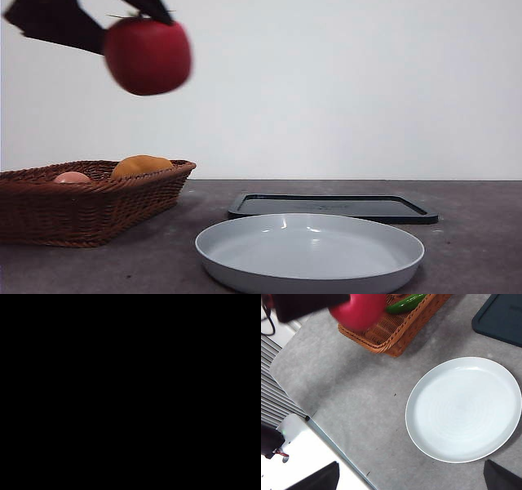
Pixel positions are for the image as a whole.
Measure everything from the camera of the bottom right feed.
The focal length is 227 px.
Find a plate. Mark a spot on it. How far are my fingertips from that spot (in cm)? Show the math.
Where the fingertips would meet: pixel (413, 467), depth ≈ 12.3 cm
Plate: pixel (464, 410), depth ≈ 37.2 cm
Ahead = object depth - fingertip depth = 37.2 - 12.3 = 24.9 cm
Right of the fingertips ≈ 8.5 cm
Down from the fingertips ≈ -3.4 cm
Distance = √(ahead² + right² + down²) = √(24.9² + 8.5² + (-3.4)²) = 26.5 cm
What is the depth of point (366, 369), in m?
0.52
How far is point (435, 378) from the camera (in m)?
0.42
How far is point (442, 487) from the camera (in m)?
0.34
